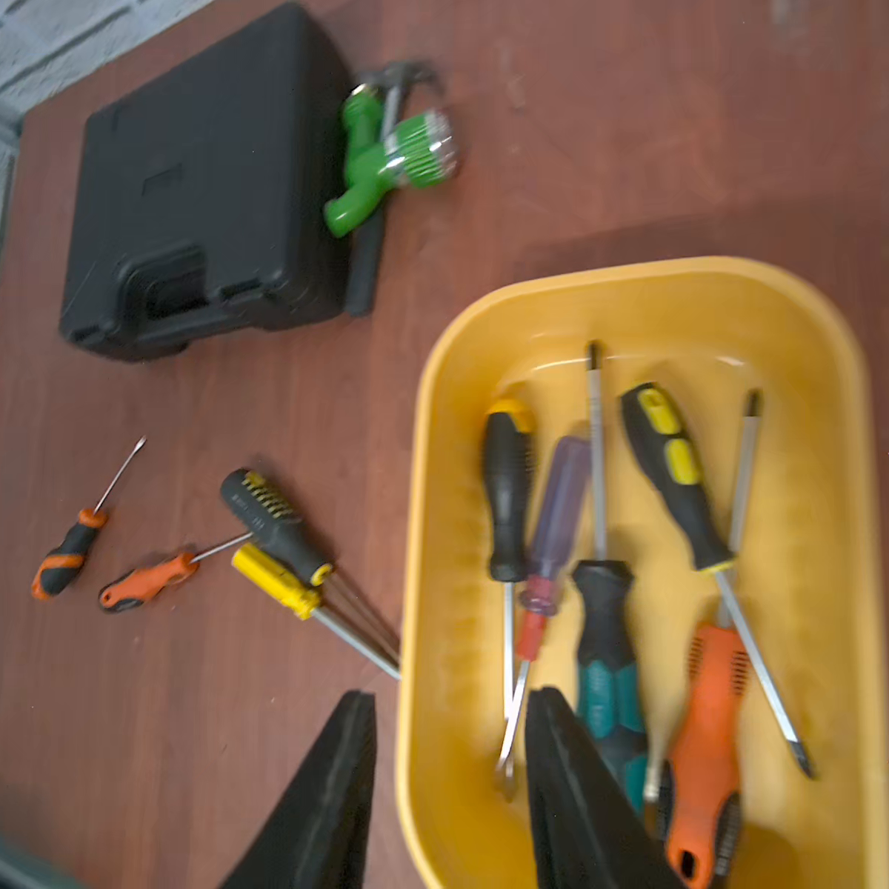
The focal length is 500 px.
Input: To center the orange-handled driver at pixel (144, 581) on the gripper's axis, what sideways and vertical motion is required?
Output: 9.0 in left / 6.5 in down
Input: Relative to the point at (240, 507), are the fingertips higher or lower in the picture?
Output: lower
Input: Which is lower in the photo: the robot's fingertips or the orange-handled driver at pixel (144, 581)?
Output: the robot's fingertips
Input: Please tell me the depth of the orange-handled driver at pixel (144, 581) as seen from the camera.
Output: 14.4 in
